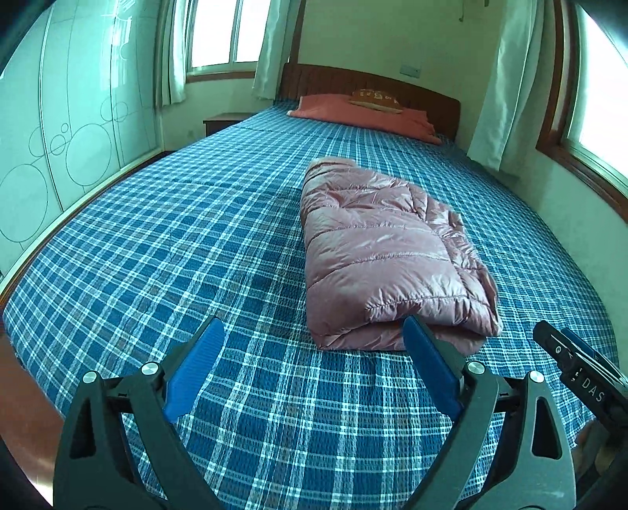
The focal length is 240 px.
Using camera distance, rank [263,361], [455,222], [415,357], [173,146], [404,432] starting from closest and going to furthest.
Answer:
[415,357] < [404,432] < [263,361] < [455,222] < [173,146]

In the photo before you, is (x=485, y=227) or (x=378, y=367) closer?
(x=378, y=367)

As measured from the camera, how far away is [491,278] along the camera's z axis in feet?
0.791

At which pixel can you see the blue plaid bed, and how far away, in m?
[177,244], 0.339 m

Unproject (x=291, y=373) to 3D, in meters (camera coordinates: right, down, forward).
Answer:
(-0.022, 0.116, 0.216)

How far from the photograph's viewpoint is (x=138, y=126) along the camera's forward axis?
1.471m

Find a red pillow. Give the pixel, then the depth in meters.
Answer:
[365, 114], 1.212 meters

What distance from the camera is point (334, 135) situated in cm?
94.9

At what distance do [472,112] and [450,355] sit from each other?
189.4cm

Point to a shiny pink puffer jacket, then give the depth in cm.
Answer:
(384,251), 25.5 cm

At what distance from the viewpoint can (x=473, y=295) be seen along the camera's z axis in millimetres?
223

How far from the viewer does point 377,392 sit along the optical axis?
0.203 m

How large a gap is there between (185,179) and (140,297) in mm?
364

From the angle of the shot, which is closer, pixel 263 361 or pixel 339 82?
pixel 263 361

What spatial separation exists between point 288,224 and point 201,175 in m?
0.314

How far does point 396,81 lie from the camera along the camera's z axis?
1.326m

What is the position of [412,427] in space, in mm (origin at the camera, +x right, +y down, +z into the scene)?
(95, 165, 173)

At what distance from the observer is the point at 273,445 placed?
158 millimetres

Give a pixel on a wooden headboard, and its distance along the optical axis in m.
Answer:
(369,84), 1.360 m

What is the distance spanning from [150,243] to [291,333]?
0.278 meters

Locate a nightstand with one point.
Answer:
(223, 122)

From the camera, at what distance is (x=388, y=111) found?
4.016 ft
